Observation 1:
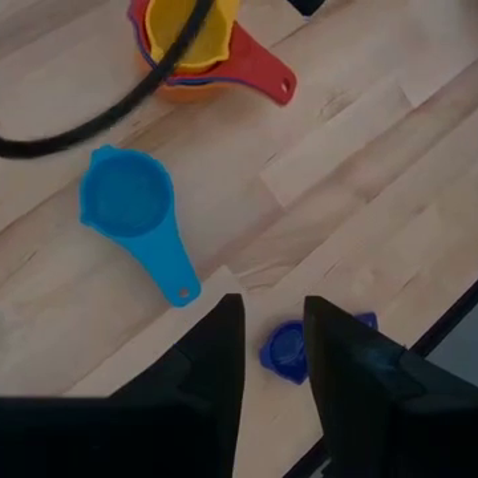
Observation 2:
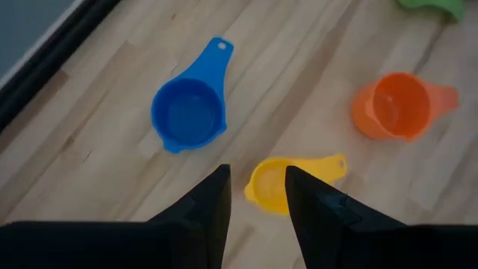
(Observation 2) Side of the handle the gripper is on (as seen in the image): right
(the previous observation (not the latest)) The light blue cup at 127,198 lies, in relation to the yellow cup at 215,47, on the left side of it in the image.
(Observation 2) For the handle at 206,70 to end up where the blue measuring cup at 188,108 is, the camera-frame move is 3cm left, 4cm down and 4cm forward.
